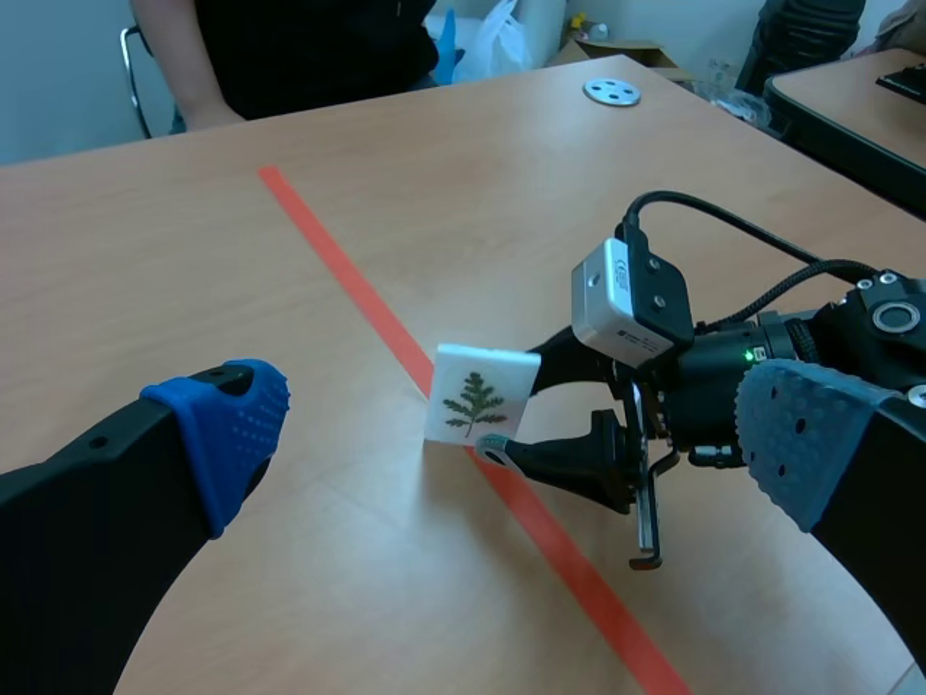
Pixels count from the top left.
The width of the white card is 5.2 centimetres.
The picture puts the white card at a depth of 30.9 centimetres.
